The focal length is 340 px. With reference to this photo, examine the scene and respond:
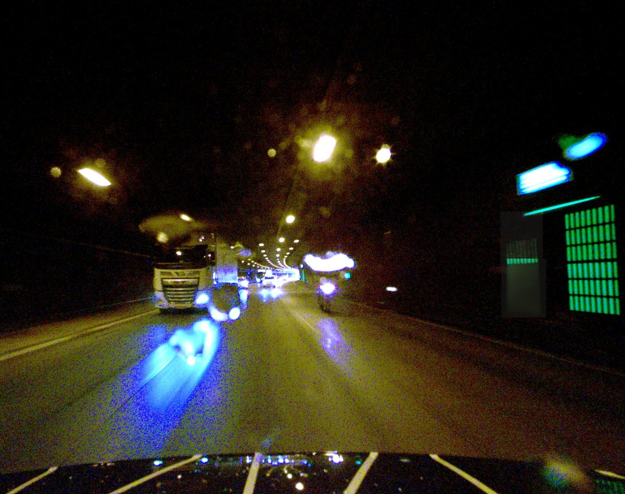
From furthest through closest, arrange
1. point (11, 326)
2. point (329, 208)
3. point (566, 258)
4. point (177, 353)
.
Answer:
point (329, 208) > point (11, 326) > point (566, 258) > point (177, 353)

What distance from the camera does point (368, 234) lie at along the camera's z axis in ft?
72.5

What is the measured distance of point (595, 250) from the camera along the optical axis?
7.86 metres

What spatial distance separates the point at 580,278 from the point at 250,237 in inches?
896

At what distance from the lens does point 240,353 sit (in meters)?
7.23

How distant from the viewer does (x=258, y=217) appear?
1926cm

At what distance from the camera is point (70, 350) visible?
7382 millimetres

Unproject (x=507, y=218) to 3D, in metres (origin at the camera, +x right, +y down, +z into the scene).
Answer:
(5.10, -0.70, 10.26)

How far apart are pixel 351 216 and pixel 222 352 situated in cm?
1647

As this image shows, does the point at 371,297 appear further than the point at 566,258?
Yes

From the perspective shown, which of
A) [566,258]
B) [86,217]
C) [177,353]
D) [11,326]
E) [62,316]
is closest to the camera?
[177,353]

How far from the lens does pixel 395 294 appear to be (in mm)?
18161

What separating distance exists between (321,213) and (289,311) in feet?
24.9

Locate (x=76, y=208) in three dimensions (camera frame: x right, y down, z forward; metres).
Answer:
(-9.97, -1.66, 13.23)

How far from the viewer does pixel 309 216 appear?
21524 mm

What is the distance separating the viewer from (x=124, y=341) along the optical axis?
8500mm

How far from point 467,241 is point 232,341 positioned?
8179 millimetres

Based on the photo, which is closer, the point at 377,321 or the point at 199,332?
the point at 199,332

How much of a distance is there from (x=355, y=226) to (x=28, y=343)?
19.6 meters

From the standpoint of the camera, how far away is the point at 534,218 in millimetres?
9346

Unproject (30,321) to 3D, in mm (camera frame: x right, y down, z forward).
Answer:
(-11254, 2897, 11862)

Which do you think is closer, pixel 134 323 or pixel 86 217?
pixel 134 323

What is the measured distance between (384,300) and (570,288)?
31.6ft
